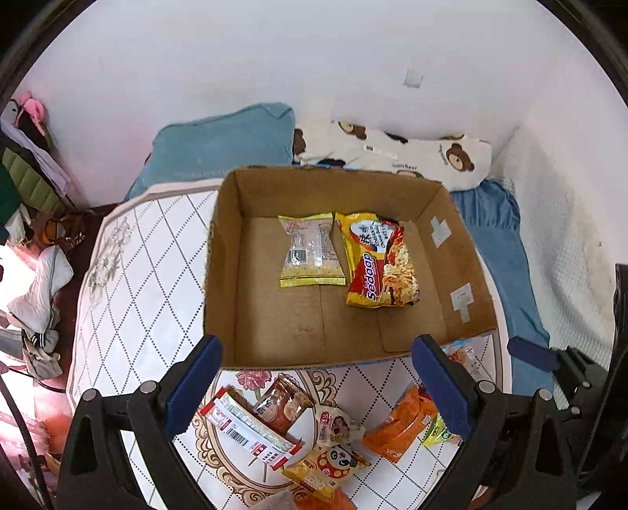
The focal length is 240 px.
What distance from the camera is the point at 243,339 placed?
0.945ft

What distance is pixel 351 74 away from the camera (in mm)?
781

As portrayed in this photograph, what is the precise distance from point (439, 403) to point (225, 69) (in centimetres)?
116.5

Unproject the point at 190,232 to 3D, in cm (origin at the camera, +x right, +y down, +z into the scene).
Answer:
(-20.0, -5.5, 35.0)

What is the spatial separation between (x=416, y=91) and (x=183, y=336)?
1.228 metres

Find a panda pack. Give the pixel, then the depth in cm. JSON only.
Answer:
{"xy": [334, 463], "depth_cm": 23.7}

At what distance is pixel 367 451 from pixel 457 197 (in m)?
1.111

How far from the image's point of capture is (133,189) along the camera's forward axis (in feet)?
2.694

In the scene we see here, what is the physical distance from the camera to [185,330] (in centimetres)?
29.1

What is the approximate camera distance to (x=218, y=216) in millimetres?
258

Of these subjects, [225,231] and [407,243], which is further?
[407,243]

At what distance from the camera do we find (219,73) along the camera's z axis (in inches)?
28.24

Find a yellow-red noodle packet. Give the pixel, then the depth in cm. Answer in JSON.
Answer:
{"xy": [379, 261], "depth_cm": 32.7}

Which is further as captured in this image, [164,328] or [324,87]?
[324,87]

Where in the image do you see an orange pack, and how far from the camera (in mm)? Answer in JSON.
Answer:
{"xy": [400, 428], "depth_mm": 265}

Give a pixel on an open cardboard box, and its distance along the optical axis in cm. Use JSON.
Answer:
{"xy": [224, 275], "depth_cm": 26.9}

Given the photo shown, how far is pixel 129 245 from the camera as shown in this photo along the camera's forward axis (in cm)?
33.2

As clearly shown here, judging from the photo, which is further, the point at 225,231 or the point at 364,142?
the point at 364,142

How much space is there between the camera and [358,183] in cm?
33.4

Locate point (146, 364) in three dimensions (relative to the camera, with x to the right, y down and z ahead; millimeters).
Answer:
(-239, 139, 262)

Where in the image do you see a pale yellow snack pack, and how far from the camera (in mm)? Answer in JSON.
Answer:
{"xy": [310, 251], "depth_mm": 326}

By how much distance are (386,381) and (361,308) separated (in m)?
0.112

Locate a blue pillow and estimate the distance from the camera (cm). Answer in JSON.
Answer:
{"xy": [220, 145], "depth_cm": 89.7}
